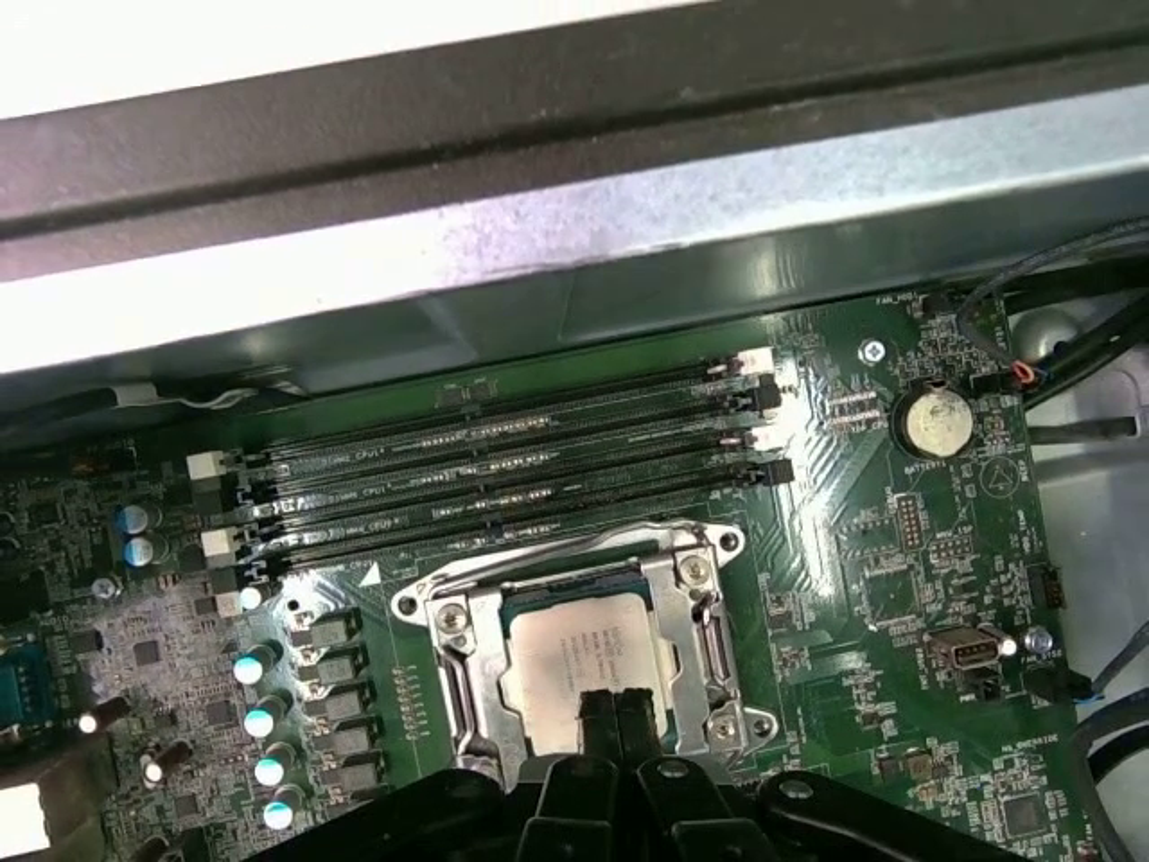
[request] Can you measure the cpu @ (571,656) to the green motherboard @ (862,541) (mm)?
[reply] Approximately 93 mm.
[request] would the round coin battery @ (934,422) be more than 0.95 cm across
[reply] Yes.
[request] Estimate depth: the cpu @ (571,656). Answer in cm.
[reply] Approximately 20.0 cm.
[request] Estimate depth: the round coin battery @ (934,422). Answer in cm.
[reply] Approximately 20.7 cm.
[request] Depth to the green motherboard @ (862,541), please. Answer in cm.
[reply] Approximately 21.2 cm.
